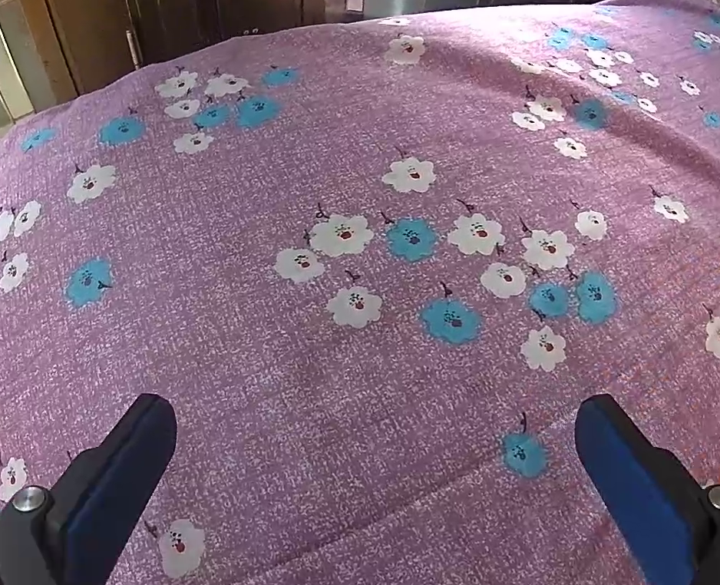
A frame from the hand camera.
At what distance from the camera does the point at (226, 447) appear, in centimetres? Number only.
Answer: 15.3
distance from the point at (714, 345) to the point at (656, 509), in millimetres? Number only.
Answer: 170
